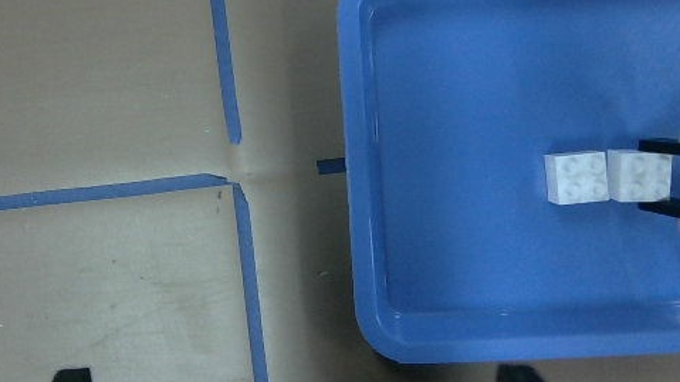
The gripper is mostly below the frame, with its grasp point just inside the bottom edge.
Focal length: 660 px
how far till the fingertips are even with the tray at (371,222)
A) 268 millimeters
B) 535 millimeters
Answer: A)
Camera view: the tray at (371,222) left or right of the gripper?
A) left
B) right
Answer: B)
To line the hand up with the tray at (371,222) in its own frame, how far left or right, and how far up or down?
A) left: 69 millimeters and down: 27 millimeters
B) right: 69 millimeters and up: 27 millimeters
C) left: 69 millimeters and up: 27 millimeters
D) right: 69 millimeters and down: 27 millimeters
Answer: D)
